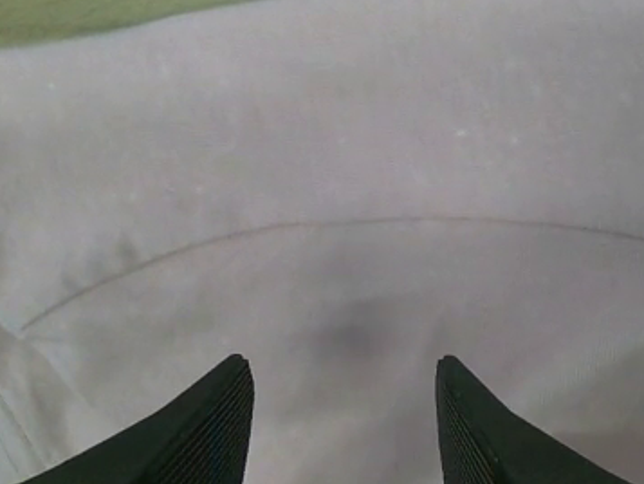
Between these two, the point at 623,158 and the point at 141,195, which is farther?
the point at 141,195

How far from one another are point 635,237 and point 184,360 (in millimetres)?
124

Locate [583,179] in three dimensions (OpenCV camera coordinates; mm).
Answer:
(63, -15, 167)

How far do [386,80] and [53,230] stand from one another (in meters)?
0.103

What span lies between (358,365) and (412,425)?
0.021 m

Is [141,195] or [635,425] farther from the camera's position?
[141,195]

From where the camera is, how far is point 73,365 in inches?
8.24

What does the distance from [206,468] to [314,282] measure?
8.5 cm

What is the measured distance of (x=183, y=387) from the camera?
0.202m

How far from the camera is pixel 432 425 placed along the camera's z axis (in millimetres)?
183

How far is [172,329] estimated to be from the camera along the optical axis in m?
0.200

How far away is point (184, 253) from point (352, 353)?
0.053m

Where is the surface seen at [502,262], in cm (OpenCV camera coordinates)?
(4.5, 0.5, 17.5)

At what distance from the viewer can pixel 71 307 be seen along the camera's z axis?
207 mm

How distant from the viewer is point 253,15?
0.596 ft

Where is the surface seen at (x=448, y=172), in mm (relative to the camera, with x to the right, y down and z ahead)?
(31, -17, 175)

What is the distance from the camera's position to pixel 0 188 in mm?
206

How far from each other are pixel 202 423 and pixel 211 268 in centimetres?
9.2

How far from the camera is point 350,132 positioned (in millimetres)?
180

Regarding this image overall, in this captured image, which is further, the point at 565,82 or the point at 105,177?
the point at 105,177

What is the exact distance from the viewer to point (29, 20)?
196 millimetres
